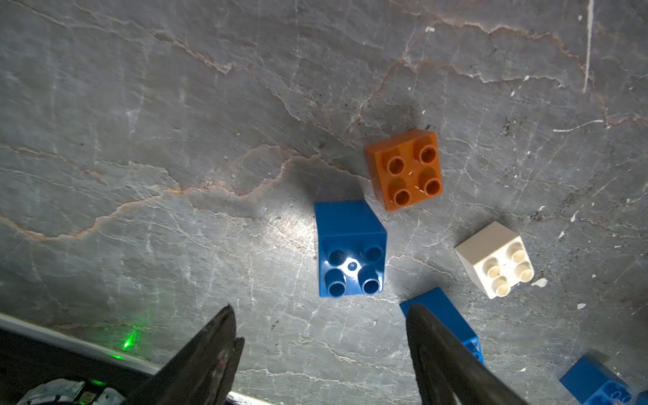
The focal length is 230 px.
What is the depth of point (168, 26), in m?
0.103
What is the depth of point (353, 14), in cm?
10.8
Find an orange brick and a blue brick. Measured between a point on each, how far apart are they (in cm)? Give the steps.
Orange brick: pixel (403, 169), depth ≈ 10.9 cm
Blue brick: pixel (350, 248), depth ≈ 10.2 cm
Difference across the image ≈ 4.2 cm
Depth difference = 10.9 − 10.2 = 0.7 cm
Total distance = √(difference across the image² + depth difference²) = √(4.2² + 0.7²) = 4.3 cm
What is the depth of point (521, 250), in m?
0.134
